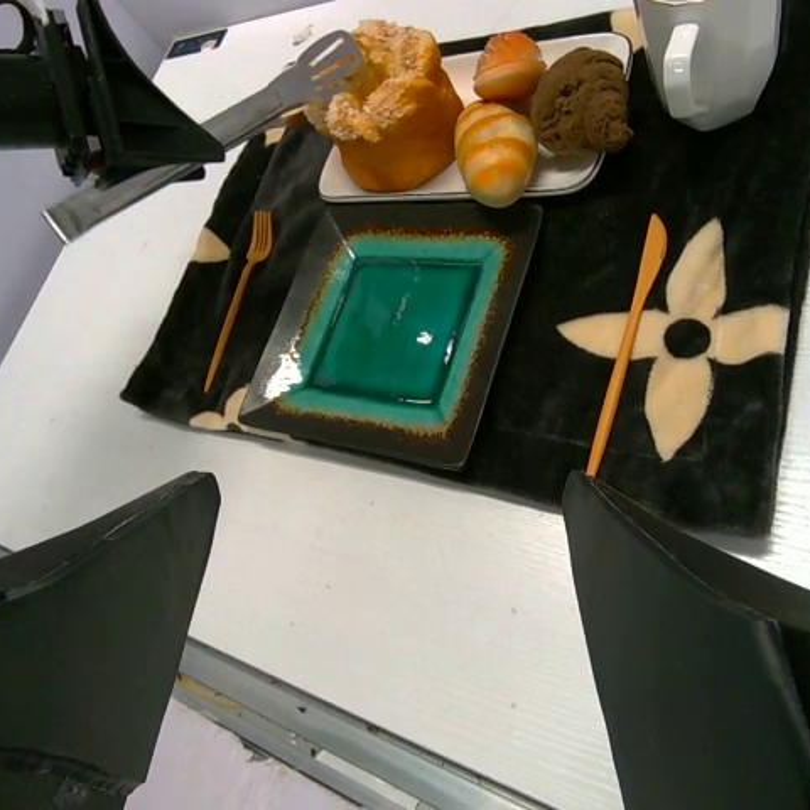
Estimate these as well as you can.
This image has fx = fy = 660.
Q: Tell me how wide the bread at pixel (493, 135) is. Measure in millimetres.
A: Roughly 58 millimetres.
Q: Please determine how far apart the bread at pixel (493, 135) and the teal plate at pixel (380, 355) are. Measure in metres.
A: approx 0.178 metres
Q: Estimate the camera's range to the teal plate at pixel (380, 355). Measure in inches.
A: The depth is 19.9 inches.
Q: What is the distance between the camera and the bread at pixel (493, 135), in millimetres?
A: 470 millimetres from the camera.
